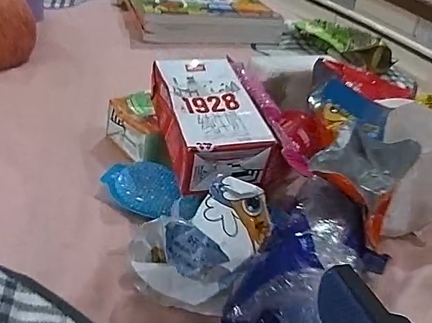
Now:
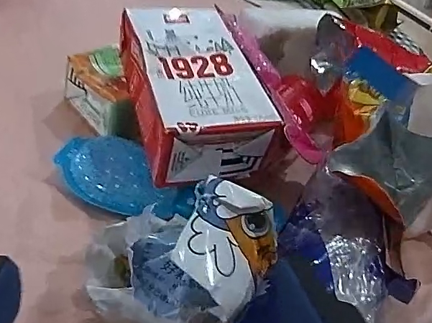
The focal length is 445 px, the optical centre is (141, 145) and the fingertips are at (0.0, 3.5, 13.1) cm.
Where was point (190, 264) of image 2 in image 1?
[205, 228]
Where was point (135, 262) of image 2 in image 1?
[167, 240]
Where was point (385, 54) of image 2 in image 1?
[365, 87]
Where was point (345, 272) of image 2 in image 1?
[326, 246]
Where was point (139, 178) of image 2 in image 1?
[169, 191]
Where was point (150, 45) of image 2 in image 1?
[175, 88]
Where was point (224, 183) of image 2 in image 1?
[229, 177]
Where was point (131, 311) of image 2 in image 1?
[164, 278]
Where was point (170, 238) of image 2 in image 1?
[192, 217]
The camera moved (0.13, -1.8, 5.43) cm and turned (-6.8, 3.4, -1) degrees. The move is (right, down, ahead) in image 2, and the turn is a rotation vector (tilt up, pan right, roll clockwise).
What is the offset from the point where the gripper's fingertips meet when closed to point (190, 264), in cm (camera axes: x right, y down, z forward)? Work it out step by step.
In image 1: (205, 228)
Lens distortion: small
Without the rotation = (205, 228) rotated by (6.8, -3.4, 1) degrees = (176, 175)
Shift in y = 175 − 264 = -89 px
Pixels from centre = 175 − 145 = 30 px
Depth = (focal length × move down − pixels from centre × move ahead) ÷ shift = (445 × (-1.8) − 30 × 5.43) ÷ (-89) = (-801 − 162.9) ÷ (-89) = -963.9 ÷ (-89) = 10.8 cm
Right of the camera = (x − centre x) × depth ÷ focal length = (190 − 141) × 10.8 ÷ 445 = 1.2 cm
Down from the camera = (y − centre y) × depth ÷ focal length = (264 − 145) × 10.8 ÷ 445 = 2.9 cm
Offset = (right, down, depth) − fingertips = (1.2, 2.9, 10.8) − (0.0, 3.5, 13.1) = (1.2, -0.6, -2.3) cm
Between the fingers? maybe
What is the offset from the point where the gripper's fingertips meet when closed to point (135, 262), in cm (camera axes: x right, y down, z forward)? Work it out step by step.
In image 1: (167, 240)
Lens distortion: small
Without the rotation = (167, 240) rotated by (6.8, -3.4, 1) degrees = (139, 186)
Shift in y = 186 − 262 = -76 px
Pixels from centre = 186 − 145 = 41 px
Depth = (focal length × move down − pixels from centre × move ahead) ÷ shift = (445 × (-1.8) − 41 × 5.43) ÷ (-76) = (-801 − 222.63) ÷ (-76) = -1023.63 ÷ (-76) = 13.5 cm
Right of the camera = (x − centre x) × depth ÷ focal length = (135 − 141) × 13.5 ÷ 445 = -0.2 cm
Down from the camera = (y − centre y) × depth ÷ focal length = (262 − 145) × 13.5 ÷ 445 = 3.5 cm
Offset = (right, down, depth) − fingertips = (-0.2, 3.5, 13.5) − (0.0, 3.5, 13.1) = (-0.2, 0.0, 0.4) cm
Between the fingers? yes
